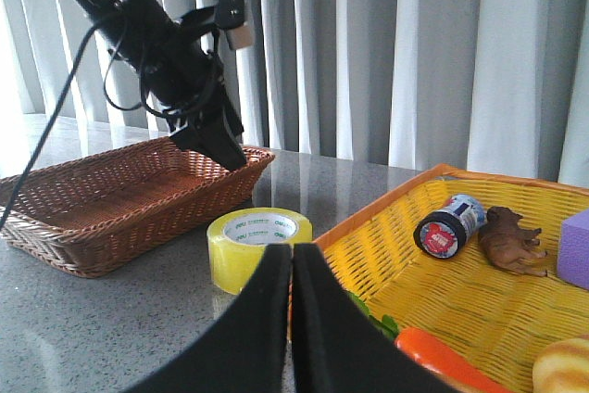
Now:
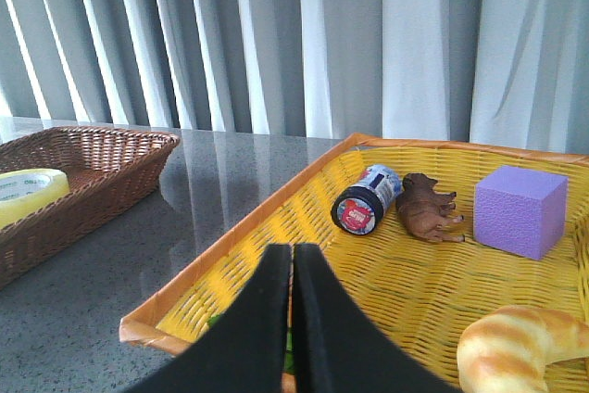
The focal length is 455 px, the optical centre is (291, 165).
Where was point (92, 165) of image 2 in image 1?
[195, 172]
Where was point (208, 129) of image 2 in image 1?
[295, 150]
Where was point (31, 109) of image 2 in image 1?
[140, 120]
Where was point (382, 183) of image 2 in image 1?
[466, 212]
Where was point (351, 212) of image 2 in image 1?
[434, 235]
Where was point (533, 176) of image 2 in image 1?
out of view
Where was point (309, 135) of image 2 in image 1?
[392, 164]
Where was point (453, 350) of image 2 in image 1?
[528, 370]
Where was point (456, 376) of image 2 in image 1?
[530, 392]
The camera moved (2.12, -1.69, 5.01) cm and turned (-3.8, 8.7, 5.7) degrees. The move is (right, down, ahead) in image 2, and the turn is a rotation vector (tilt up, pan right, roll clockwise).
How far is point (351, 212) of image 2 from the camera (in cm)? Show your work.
Match in image 1: (434, 235)
Lens distortion: small
Corrected for the turn = (434, 235) rotated by (3.8, -8.7, -5.7) degrees = (365, 192)
Shift in y = 192 - 212 = -20 px
Pixels from centre = 192 - 165 = 27 px
Depth = (focal length * move down - pixels from centre * move ahead) / shift = (455 * (-1.69) - 27 * 5.01) / (-20) = (-768.95 - 135.27) / (-20) = -904.22 / (-20) = 45.2 cm
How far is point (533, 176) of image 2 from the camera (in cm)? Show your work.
Match in image 1: out of view, so can't triangulate
Estimated depth ~ 42.9 cm
